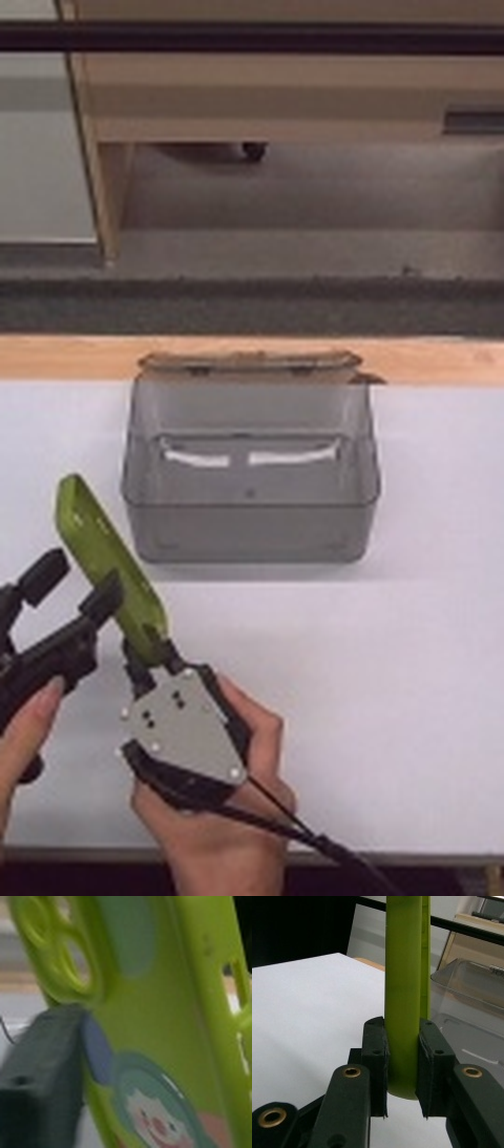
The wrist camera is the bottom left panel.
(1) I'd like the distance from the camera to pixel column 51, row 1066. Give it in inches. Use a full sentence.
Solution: Seen from the camera, pixel column 51, row 1066 lies at a depth of 3.1 inches.
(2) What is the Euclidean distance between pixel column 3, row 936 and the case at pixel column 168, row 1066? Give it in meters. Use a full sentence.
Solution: From pixel column 3, row 936 to the case at pixel column 168, row 1066 it is 0.304 meters.
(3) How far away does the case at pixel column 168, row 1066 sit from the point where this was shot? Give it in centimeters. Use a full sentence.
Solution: Along the camera's viewing axis, the case at pixel column 168, row 1066 is 9.3 centimeters out.
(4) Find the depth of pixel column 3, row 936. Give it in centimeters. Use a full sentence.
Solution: Relative to the camera, pixel column 3, row 936 sits at a depth of 36.9 centimeters.
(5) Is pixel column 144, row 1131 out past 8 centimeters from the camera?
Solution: Yes.
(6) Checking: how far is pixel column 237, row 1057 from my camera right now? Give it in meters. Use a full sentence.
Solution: From the lens, pixel column 237, row 1057 is about 0.080 meters away.
